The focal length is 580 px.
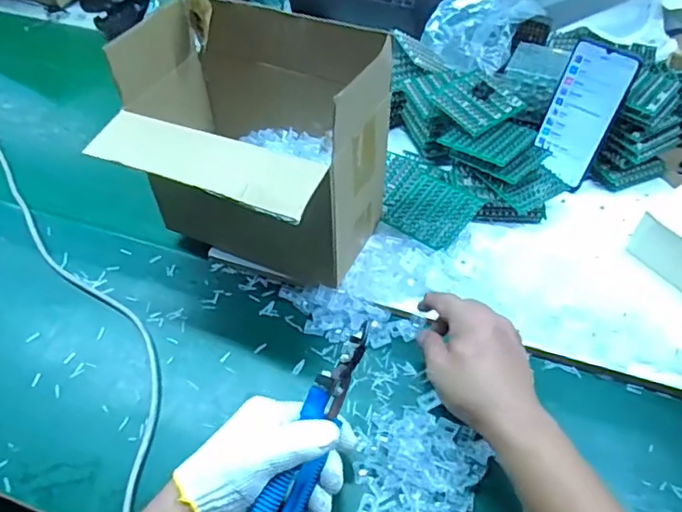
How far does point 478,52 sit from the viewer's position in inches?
29.26

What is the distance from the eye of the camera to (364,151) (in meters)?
0.56

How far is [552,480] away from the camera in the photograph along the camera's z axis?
1.375 feet

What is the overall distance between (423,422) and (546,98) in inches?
16.76

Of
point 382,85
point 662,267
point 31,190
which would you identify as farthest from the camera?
point 31,190

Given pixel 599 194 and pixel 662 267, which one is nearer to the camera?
pixel 662 267

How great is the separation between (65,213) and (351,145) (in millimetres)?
420

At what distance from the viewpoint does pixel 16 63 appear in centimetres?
102.7

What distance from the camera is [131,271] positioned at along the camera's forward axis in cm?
66.8

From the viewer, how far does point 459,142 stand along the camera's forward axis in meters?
0.68

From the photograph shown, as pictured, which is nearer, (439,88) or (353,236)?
(353,236)

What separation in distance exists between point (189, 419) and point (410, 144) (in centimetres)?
44.7

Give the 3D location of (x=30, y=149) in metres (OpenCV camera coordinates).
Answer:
(-0.434, -0.149, 0.815)

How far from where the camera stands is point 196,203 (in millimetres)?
648

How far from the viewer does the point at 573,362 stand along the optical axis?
584mm

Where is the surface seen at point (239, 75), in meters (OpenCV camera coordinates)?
(-0.111, -0.196, 0.636)

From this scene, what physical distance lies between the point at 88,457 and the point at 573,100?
0.64 meters

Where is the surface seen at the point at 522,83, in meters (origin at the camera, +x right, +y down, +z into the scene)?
(0.223, -0.212, 0.720)

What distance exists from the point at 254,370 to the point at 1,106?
24.59 inches

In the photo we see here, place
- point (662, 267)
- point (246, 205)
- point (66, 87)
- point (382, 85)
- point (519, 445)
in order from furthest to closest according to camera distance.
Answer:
point (66, 87)
point (662, 267)
point (382, 85)
point (246, 205)
point (519, 445)

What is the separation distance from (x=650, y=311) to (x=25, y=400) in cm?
62.4

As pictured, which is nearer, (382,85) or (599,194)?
(382,85)

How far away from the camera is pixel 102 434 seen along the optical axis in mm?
545
